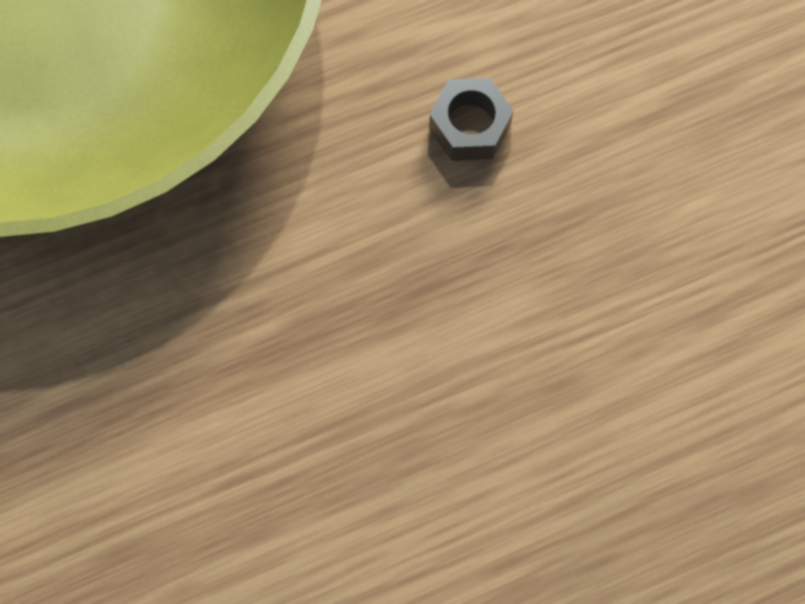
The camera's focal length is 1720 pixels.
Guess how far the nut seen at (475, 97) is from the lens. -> 382 mm
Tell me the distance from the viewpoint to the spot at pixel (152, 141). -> 371 mm
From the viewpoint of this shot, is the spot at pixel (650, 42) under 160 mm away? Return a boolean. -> False
